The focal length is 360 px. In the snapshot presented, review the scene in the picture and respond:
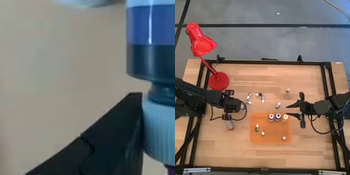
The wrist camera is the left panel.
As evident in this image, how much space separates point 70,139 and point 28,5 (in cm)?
7.1

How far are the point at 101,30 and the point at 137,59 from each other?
3.32 inches

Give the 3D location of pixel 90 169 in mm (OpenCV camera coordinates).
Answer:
(1, 14, 64)

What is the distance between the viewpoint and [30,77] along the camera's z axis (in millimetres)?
192

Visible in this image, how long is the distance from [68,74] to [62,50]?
0.012 m

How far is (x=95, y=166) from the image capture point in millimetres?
65

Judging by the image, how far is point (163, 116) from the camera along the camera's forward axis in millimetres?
83

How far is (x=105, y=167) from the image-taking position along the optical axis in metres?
0.065

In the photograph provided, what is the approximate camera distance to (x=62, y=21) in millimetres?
176

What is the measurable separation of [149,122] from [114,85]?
87mm

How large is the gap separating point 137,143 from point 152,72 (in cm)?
1.8

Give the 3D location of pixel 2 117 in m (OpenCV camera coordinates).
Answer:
(-0.044, 0.015, 0.205)

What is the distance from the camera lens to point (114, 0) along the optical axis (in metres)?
0.153

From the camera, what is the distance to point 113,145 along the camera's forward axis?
0.239 feet

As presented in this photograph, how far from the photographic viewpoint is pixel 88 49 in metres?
0.174

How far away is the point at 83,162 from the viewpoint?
6.7 centimetres

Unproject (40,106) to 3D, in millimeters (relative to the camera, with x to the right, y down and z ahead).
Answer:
(-23, 9, 194)

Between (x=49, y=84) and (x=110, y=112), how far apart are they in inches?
3.94
